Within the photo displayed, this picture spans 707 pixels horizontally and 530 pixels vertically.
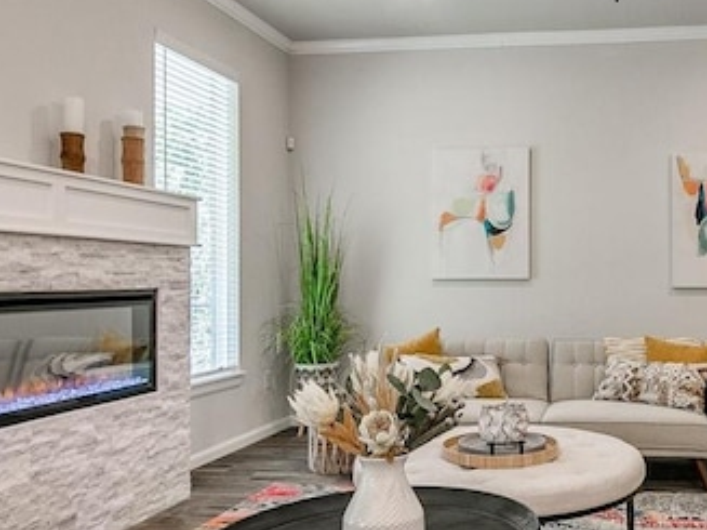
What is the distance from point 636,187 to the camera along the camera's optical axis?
534 centimetres

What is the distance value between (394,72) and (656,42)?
192 centimetres

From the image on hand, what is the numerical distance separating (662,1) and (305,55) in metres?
2.66

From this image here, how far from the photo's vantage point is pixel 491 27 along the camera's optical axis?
17.8 ft

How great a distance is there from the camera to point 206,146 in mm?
5027

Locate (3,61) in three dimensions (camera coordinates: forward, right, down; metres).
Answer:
(3.46, -1.39, -0.82)

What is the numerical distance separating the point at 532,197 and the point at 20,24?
3.37 meters

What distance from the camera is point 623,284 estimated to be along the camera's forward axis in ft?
17.5

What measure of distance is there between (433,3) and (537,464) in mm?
3268

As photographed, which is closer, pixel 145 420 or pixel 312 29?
pixel 145 420

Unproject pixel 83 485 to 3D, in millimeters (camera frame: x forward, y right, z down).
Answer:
(3472, -1103, 923)

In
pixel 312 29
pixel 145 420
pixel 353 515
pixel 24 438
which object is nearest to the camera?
pixel 353 515

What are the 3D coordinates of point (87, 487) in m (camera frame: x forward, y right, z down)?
(3.49, -1.09, 0.94)

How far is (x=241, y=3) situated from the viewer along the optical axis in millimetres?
5207

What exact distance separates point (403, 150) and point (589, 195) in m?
1.42

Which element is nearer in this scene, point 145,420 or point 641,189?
point 145,420

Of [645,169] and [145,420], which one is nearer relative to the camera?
[145,420]

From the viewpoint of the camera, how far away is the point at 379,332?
590 centimetres

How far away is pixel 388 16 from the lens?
208 inches

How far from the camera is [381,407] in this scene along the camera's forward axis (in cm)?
155

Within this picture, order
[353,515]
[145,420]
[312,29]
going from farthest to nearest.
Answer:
[312,29] > [145,420] > [353,515]

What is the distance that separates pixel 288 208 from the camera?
601 cm

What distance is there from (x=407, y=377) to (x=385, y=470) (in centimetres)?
19
